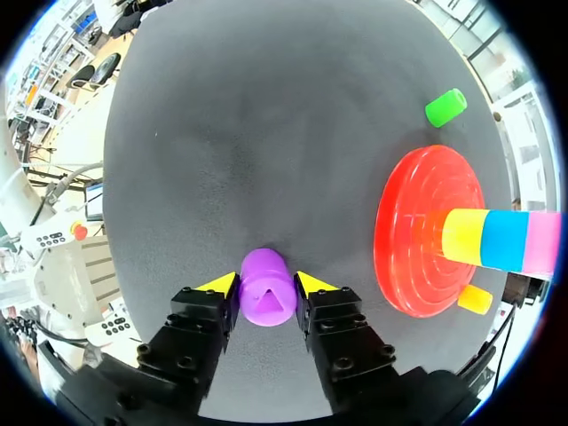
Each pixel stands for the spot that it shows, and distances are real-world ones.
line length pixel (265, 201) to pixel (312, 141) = 5.9 cm.
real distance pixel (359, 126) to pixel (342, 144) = 2.6 cm.
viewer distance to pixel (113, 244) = 14.4 cm.
